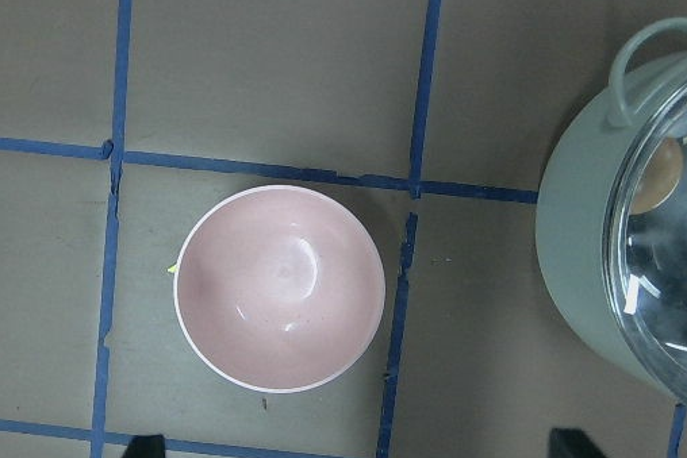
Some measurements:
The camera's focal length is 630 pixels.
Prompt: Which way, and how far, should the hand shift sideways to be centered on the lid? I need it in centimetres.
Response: 25.5 right

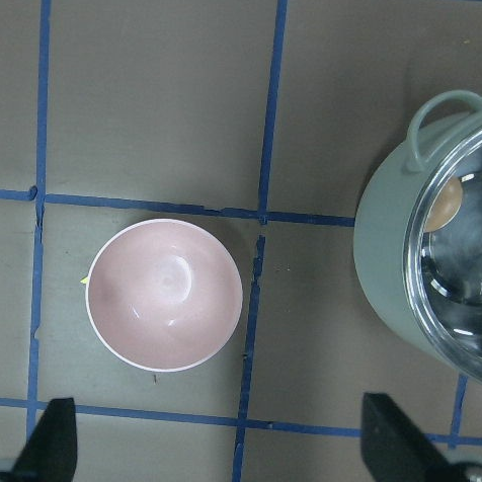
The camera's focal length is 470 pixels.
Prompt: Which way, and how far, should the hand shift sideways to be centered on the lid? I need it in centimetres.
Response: 25.7 right

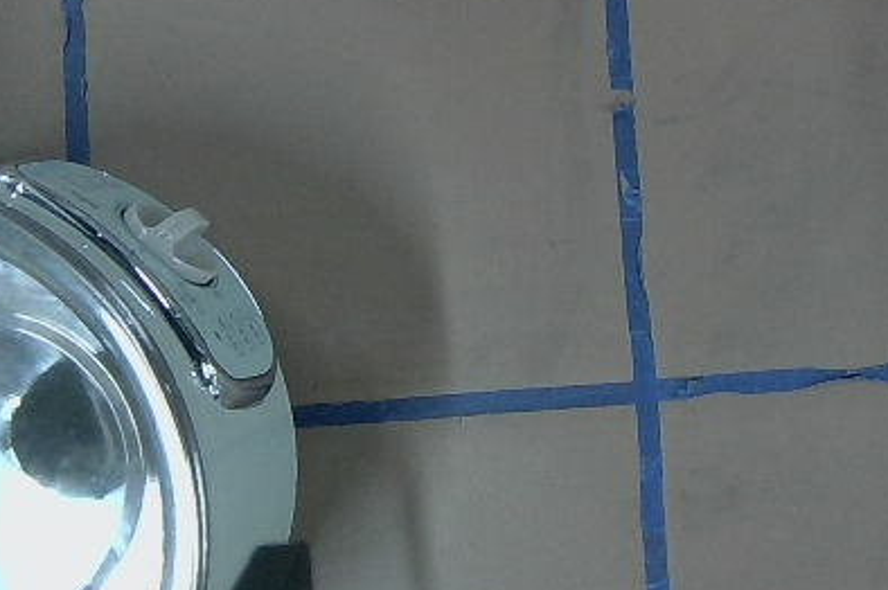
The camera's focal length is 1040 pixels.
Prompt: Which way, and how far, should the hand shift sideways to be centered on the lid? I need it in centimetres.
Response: 22.5 left

